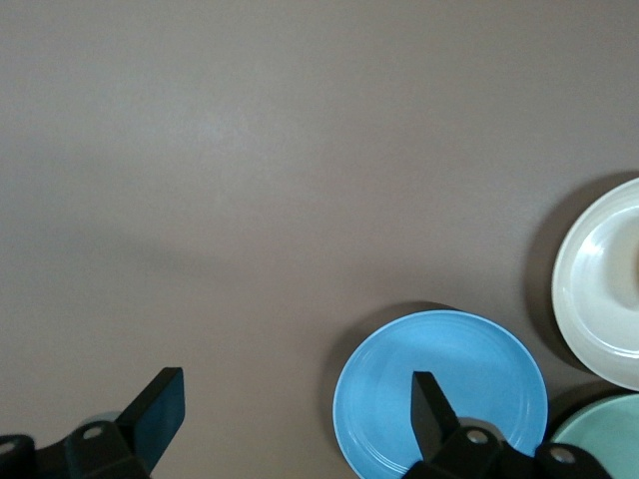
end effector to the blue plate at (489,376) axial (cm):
20
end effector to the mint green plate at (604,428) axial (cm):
19
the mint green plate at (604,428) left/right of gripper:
right
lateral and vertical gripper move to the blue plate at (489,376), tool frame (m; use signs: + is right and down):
[+0.17, +0.08]
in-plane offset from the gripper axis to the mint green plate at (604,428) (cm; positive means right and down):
[+28, +13]
